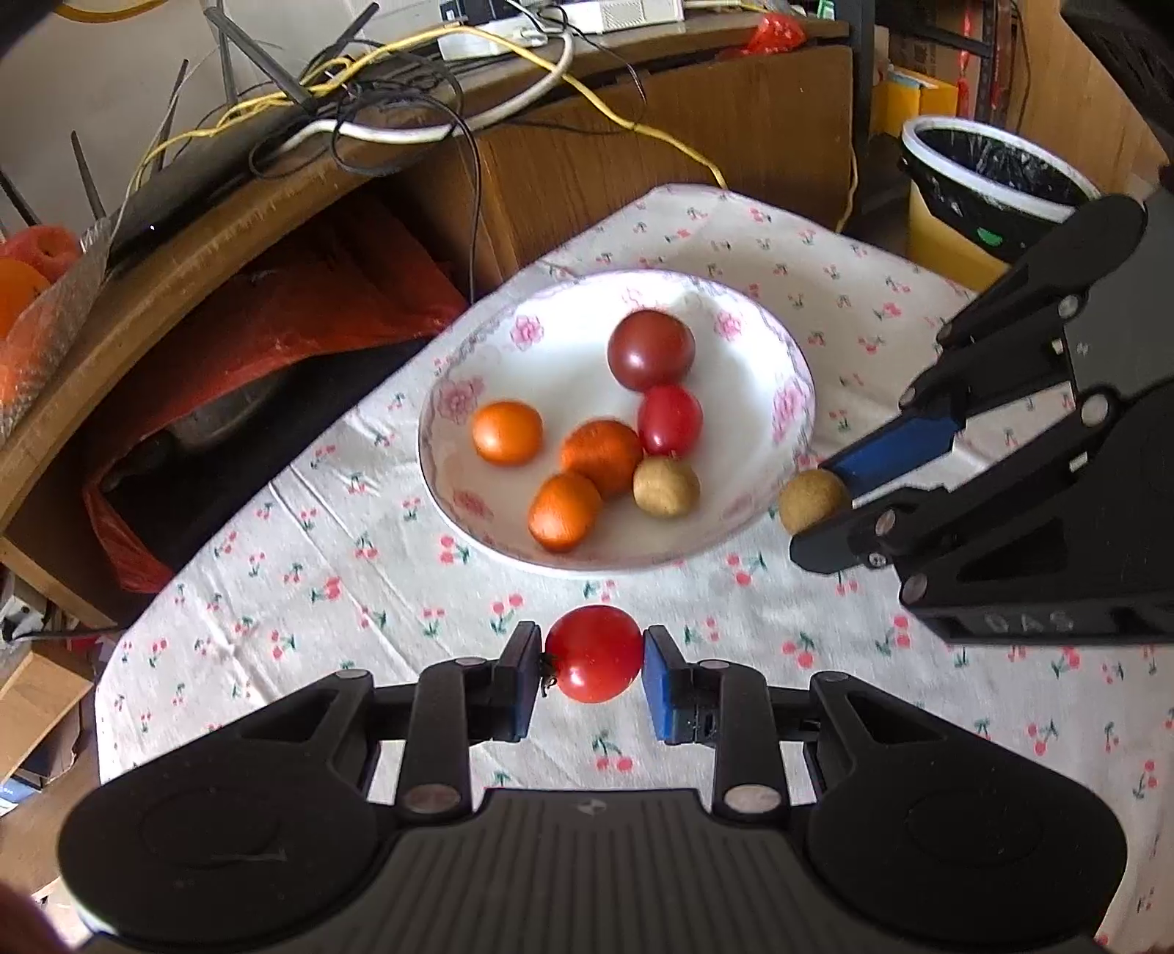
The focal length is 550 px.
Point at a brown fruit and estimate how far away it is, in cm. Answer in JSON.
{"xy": [666, 486], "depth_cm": 20.5}
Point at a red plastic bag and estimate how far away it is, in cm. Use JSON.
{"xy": [293, 309], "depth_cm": 31.2}
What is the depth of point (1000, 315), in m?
0.11
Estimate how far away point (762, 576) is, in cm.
21.0
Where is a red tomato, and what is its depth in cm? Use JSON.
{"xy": [593, 652], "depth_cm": 14.2}
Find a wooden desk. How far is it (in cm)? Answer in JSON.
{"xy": [183, 243], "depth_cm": 21.7}
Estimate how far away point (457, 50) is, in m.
0.38
